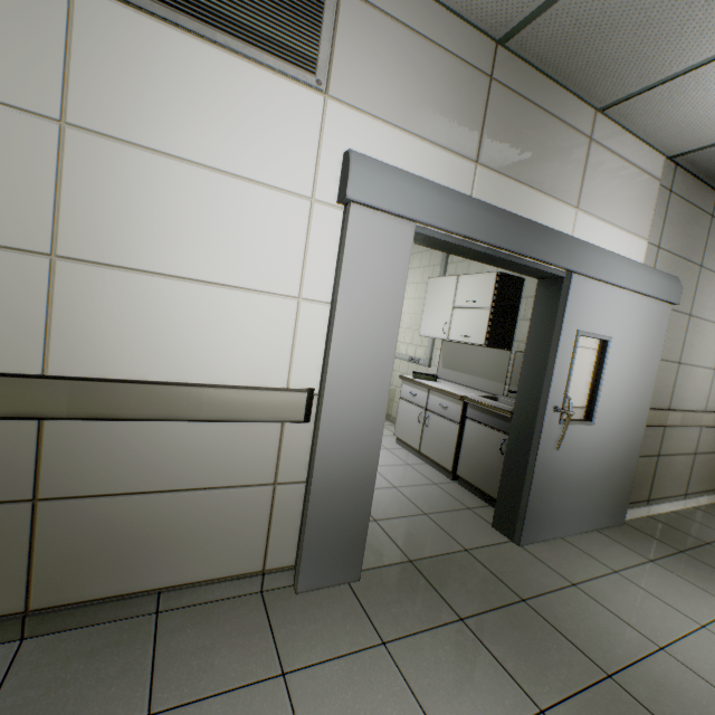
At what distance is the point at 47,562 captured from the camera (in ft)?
5.02

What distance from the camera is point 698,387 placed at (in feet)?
12.8

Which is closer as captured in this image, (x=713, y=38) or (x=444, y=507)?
(x=713, y=38)

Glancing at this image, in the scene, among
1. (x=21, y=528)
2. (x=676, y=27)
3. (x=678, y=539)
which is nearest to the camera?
(x=21, y=528)

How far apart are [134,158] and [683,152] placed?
13.0ft

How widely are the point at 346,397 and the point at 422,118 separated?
63.4 inches

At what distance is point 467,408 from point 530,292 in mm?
1439

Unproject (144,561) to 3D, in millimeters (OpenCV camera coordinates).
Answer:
(-1012, 969, 1699)

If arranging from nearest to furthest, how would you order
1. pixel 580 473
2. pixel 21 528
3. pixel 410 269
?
pixel 21 528 → pixel 580 473 → pixel 410 269

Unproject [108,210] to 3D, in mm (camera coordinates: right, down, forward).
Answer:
(-1010, -597, 1452)

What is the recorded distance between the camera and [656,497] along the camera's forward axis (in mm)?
3824

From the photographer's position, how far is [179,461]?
1.70m

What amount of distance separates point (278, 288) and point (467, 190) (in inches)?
52.7

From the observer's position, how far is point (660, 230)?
3.16 meters

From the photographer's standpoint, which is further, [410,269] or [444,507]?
[410,269]

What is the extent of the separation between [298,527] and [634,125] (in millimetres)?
3668

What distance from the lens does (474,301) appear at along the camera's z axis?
4.00m

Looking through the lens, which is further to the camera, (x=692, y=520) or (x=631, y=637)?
(x=692, y=520)

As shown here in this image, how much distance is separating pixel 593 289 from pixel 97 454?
3.30 metres

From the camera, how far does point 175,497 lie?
1.72 m

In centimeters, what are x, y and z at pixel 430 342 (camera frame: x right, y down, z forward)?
(107, -22, 525)

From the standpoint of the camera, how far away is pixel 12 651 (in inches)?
57.4

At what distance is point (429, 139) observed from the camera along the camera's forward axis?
80.3 inches
